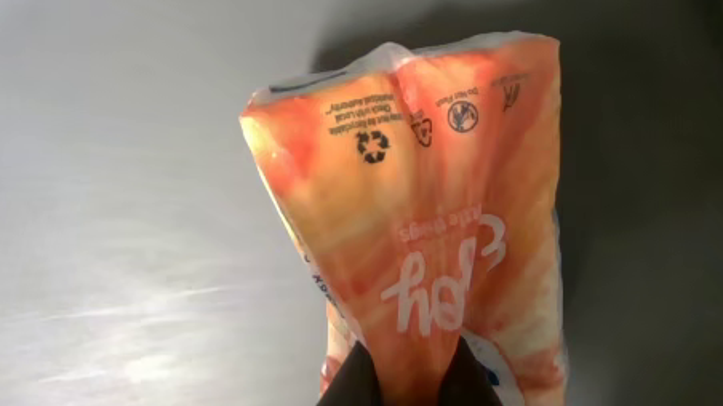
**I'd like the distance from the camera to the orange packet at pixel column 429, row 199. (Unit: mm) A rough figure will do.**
about 76 mm

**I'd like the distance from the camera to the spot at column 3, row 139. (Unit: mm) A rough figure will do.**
about 112 mm

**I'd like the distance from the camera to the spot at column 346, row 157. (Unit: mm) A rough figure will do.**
about 75 mm

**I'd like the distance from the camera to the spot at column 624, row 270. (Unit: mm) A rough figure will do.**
about 116 mm

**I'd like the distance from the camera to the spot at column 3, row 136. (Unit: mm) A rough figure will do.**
about 112 mm

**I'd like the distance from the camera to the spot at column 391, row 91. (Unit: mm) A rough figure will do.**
about 75 mm

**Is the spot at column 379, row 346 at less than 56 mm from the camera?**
no

